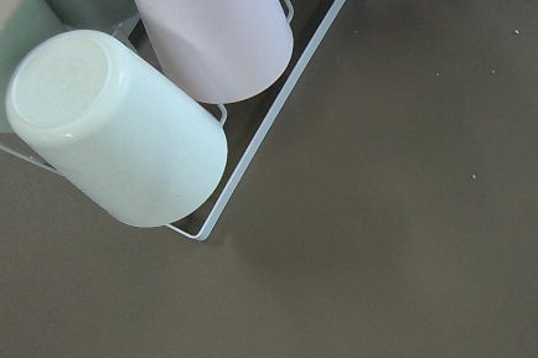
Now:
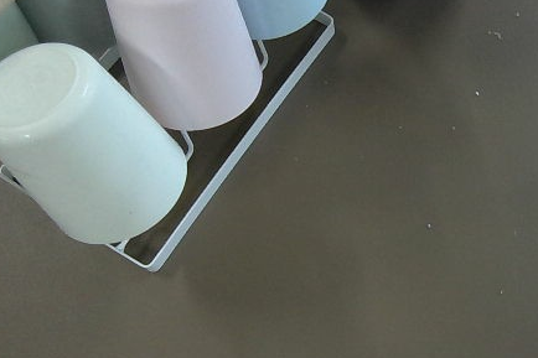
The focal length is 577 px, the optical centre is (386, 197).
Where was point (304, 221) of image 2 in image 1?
[345, 180]
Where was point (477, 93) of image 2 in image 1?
[517, 31]
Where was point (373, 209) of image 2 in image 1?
[415, 164]
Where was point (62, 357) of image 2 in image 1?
[124, 329]
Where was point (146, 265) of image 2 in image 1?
[194, 236]
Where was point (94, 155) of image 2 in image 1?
[137, 146]
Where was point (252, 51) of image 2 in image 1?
[281, 12]
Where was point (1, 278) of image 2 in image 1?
[55, 256]
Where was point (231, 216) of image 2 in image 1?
[272, 180]
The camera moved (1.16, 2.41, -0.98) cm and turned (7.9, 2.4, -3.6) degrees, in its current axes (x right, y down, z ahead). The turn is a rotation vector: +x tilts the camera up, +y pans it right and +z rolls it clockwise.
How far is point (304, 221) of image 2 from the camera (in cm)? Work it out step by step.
Match in image 1: (345, 180)
Lens distortion: small
Without the rotation = (345, 180) rotated by (-7.9, -2.4, 3.6) degrees = (319, 257)
Disparity in y = 257 - 221 = 36 px
Pixels from centre = 257 - 197 = 60 px
Depth = (focal length * move down - pixels from centre * move ahead) / disparity = (577 * 2.41 - 60 * (-0.98)) / 36 = (1390.57 - (-58.8)) / 36 = 1449.37 / 36 = 40.3 cm
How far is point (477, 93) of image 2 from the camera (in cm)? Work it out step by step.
Match in image 1: (517, 31)
Lens distortion: small
Without the rotation = (517, 31) rotated by (-7.9, -2.4, 3.6) degrees = (496, 123)
Disparity in y = 123 - 93 = 30 px
Pixels from centre = 123 - 197 = -74 px
Depth = (focal length * move down - pixels from centre * move ahead) / disparity = (577 * 2.41 - (-74) * (-0.98)) / 30 = (1390.57 - 72.52) / 30 = 1318.05 / 30 = 43.9 cm
